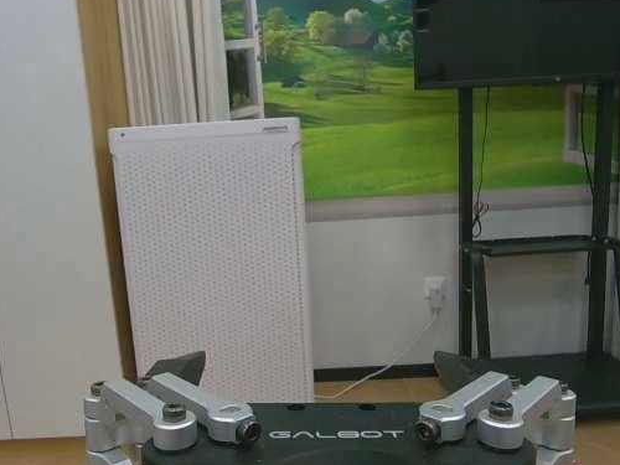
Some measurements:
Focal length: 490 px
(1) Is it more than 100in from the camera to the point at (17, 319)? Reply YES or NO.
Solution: NO.
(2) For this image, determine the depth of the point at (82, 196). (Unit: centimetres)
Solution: I'd estimate 146.2cm.
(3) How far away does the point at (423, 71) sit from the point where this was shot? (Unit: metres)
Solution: The point at (423, 71) sits about 1.641m away.
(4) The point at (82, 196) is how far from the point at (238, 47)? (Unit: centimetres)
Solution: It's about 84.1cm.
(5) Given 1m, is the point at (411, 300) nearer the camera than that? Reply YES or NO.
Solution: NO.
